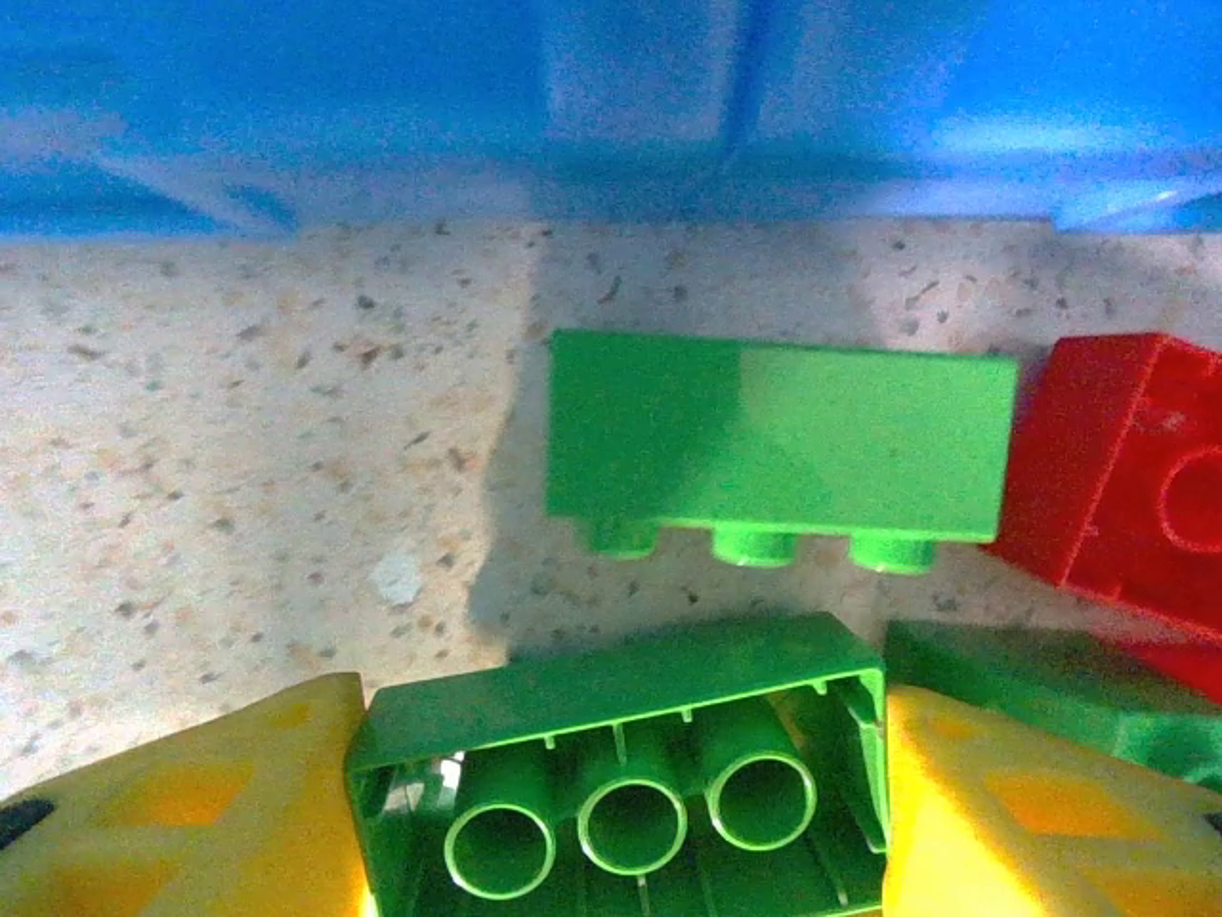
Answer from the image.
The breadth of the green lego at column 760, row 444 is about 24 mm.
End to end, the green lego at column 760, row 444 spans about 47 mm.
In this image, the depth of the red lego at column 1114, row 478 is roughly 88 mm.
